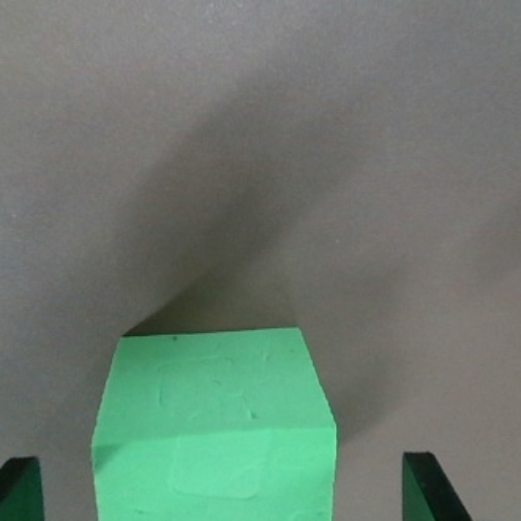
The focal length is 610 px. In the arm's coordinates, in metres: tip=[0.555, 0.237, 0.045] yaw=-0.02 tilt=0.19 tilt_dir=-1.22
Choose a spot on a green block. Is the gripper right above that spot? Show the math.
Green block: pixel (215, 479)
Going straight down, the gripper lands at: (222, 464)
Error right in the image ≈ -0.002 m
Error up in the image ≈ 0.006 m, ignoring height (the point only appears below the landing spot because of the viewpoint)
Image right, in the arm's axes = (cos(yaw), sin(yaw)) = (cos(-0.02), sin(-0.02)) = (1.000, -0.020)
Image up, in the arm's axes = (-sin(yaw), cos(yaw)) = (0.020, 1.000)
Move = error right * image right + error up * image up = -0.002 * (1.000, -0.020) + 0.006 * (0.020, 1.000) = (-0.002, 0.006) m
Goal = tip + move = (0.555, 0.237) + (-0.002, 0.006) = (0.553, 0.243) m
Length of the move = sqrt((-0.002)^2 + 0.006^2) = 0.006 m
Lined up (within 0.02 m)? 0.006 < 0.02, so yes
